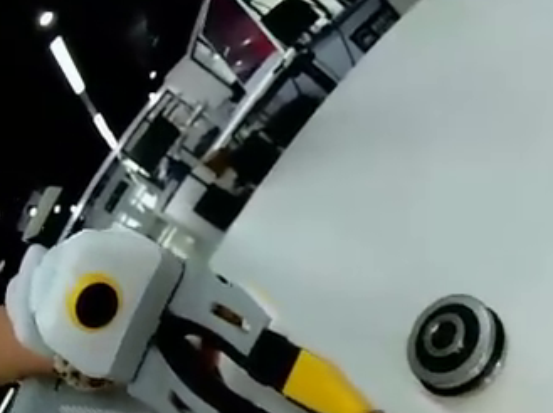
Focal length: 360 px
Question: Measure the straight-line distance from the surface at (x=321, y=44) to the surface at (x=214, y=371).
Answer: about 2151 millimeters

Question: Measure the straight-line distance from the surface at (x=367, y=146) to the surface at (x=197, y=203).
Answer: about 3817 millimeters

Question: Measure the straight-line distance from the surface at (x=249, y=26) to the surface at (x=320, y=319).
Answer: about 664 millimeters

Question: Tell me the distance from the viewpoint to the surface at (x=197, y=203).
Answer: about 4053 millimeters

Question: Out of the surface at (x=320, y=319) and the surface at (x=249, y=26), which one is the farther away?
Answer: the surface at (x=249, y=26)

